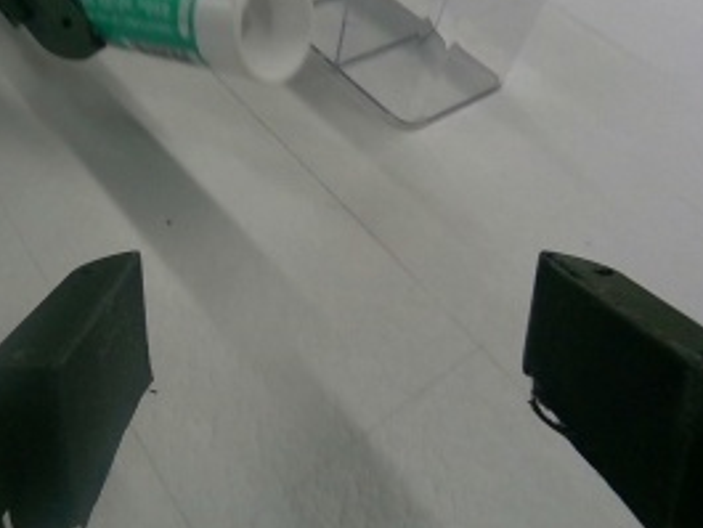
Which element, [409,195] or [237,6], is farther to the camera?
[409,195]

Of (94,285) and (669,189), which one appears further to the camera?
(669,189)

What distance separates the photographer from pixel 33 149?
182mm

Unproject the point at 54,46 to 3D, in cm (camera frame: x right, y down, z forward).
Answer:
(-8.3, -6.1, 15.2)

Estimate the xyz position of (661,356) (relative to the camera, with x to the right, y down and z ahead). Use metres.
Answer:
(0.037, 0.011, 0.075)

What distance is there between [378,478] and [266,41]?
11.2cm

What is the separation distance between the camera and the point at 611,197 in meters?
0.22

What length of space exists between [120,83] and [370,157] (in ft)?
0.32

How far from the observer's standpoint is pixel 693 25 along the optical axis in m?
0.30

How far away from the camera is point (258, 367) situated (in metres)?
0.15

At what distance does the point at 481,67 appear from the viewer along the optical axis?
0.766 ft

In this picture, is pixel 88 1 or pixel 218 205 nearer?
pixel 88 1

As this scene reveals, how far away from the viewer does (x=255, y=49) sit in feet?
0.45

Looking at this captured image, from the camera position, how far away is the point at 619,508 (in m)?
0.15

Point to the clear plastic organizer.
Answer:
[415,30]

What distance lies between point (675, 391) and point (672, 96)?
228 mm

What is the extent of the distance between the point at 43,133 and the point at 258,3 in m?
0.10

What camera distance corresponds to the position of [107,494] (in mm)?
130
